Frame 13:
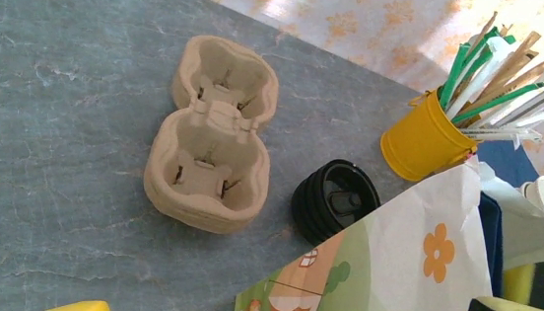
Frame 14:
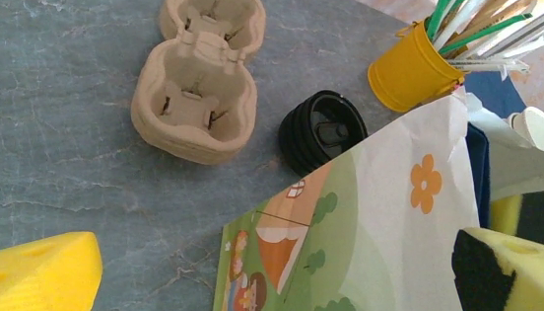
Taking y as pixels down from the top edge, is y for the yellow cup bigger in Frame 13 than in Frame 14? Yes.
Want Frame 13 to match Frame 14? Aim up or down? Down.
